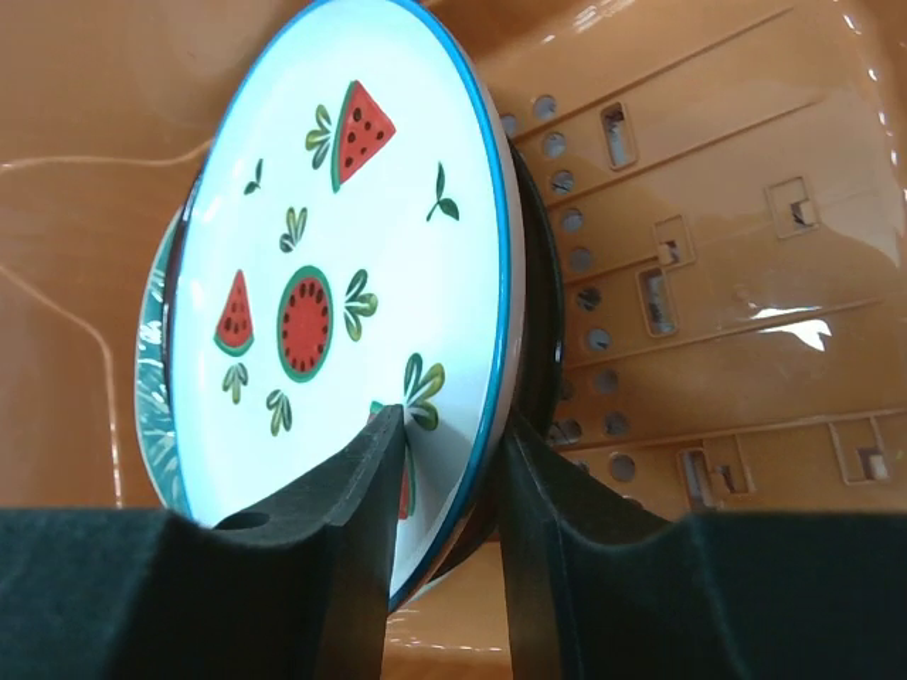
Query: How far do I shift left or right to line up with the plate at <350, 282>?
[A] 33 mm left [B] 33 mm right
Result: [A] 33 mm left
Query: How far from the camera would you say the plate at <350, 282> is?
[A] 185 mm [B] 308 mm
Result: [A] 185 mm
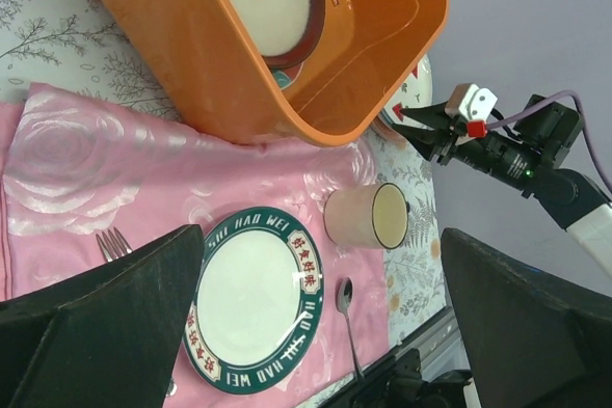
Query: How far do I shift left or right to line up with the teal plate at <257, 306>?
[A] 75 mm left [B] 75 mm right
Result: [A] 75 mm left
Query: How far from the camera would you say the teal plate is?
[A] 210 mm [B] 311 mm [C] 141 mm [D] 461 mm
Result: [D] 461 mm
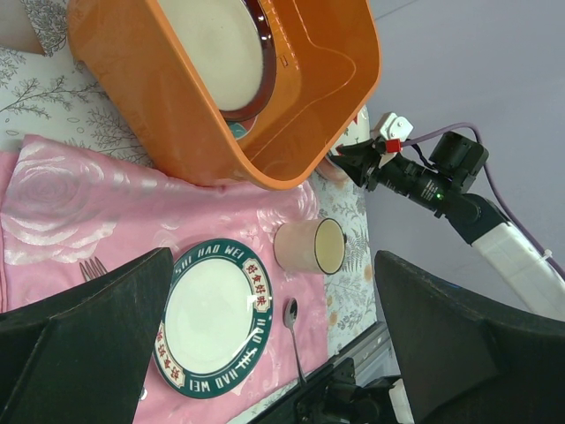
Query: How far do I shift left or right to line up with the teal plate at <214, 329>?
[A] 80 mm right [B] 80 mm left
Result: [B] 80 mm left
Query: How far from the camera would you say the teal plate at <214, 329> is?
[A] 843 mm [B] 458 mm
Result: [B] 458 mm
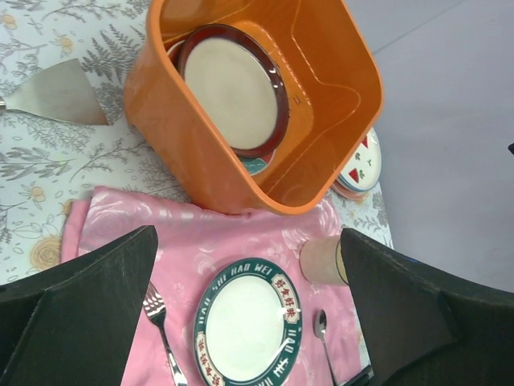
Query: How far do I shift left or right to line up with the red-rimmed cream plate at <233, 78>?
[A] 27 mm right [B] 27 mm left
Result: [B] 27 mm left
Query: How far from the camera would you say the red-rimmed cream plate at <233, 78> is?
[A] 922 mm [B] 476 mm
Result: [B] 476 mm
